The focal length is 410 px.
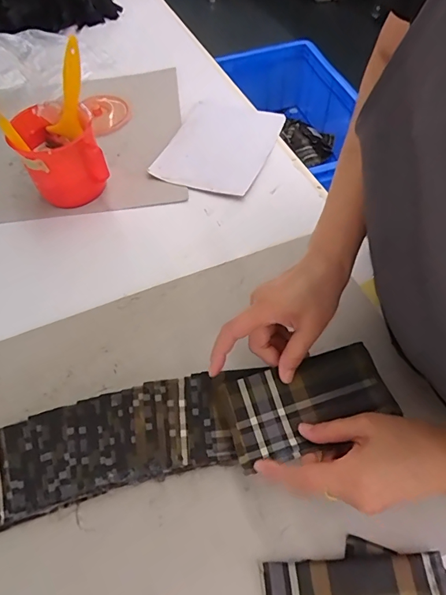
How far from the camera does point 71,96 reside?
55.1 centimetres

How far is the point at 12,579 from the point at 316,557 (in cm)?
26.8

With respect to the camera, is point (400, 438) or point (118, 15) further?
point (118, 15)

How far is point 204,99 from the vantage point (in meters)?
0.743

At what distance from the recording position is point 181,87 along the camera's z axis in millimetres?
766

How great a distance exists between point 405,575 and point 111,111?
29.86 inches

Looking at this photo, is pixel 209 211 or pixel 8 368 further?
pixel 209 211

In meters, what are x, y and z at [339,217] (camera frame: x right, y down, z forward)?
(0.109, -0.075, 0.387)

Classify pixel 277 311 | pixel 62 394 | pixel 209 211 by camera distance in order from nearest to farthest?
1. pixel 277 311
2. pixel 62 394
3. pixel 209 211

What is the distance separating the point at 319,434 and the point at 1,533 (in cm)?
30.7

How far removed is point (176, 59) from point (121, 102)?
16.8 centimetres

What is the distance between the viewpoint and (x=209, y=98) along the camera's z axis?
74.6 centimetres

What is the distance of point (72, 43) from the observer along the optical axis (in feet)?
1.666

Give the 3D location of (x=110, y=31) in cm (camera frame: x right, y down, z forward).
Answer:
(-26.2, -61.7, 92.3)

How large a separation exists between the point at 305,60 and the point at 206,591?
127.4cm

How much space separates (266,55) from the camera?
3.831 ft

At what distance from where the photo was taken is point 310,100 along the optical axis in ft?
4.080

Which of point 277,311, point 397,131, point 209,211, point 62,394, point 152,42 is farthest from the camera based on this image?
point 152,42

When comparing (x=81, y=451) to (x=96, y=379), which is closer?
(x=81, y=451)

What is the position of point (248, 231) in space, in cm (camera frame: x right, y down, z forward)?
(3.6, -9.4, 58.2)

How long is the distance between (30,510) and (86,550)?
6.5 centimetres

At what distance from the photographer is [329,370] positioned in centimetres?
40.6

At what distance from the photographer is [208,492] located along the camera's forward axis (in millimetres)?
411
